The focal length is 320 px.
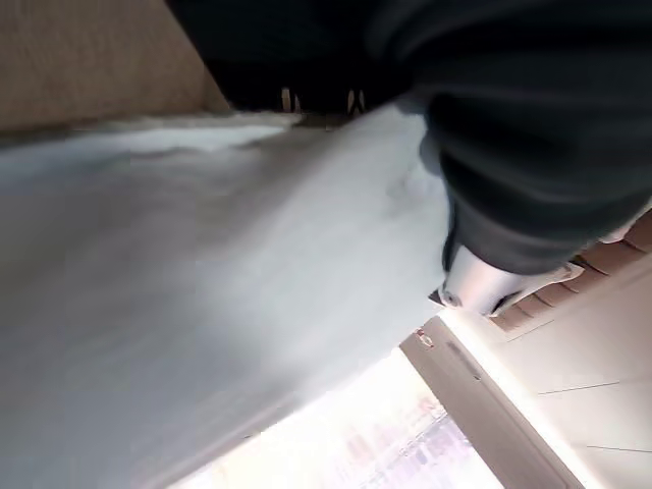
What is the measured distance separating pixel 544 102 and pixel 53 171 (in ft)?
0.45

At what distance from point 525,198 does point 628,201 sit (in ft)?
0.09

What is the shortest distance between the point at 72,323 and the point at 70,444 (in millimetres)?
50

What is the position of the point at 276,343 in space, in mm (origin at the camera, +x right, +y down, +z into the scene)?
(-21, 31, 121)

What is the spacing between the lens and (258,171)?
0.10 m

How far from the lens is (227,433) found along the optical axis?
0.13 metres

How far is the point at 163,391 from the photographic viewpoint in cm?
10.7

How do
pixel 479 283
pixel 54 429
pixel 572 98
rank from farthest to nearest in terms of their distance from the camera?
pixel 479 283 > pixel 54 429 > pixel 572 98

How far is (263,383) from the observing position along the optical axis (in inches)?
5.03

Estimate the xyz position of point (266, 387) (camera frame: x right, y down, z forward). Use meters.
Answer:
(-0.027, 0.051, 0.130)

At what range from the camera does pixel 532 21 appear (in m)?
0.06

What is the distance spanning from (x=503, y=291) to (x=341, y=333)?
0.240ft

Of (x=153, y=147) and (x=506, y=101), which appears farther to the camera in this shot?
(x=153, y=147)

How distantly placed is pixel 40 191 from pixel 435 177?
0.451 ft

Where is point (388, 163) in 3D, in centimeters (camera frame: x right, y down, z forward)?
(1.8, -3.2, 10.3)

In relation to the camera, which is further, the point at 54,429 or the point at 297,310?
the point at 297,310

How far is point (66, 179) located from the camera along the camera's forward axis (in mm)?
113

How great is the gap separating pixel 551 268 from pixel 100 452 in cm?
16.1

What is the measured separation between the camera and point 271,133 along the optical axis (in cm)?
9.3

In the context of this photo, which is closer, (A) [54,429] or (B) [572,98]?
(B) [572,98]

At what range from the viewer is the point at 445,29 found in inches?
2.73

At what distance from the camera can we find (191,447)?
4.96 inches

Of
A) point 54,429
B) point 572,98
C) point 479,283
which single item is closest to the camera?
point 572,98
